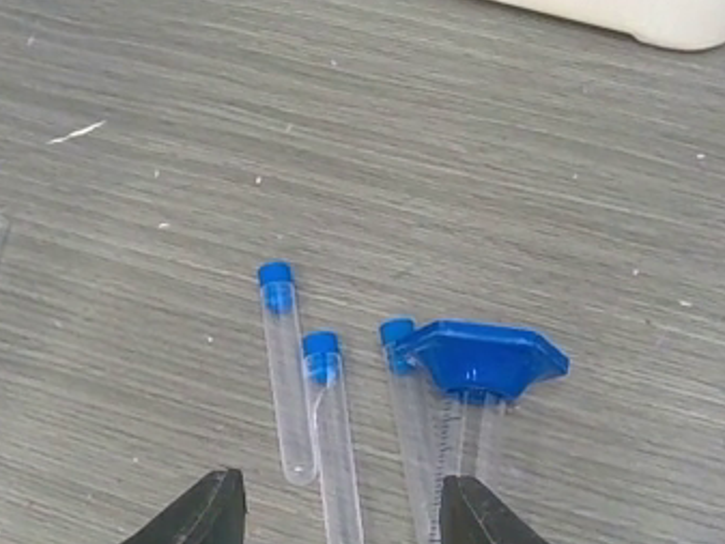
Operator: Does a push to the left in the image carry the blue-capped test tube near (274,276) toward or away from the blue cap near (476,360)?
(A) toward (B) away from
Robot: B
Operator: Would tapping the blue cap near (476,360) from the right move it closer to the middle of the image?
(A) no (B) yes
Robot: B
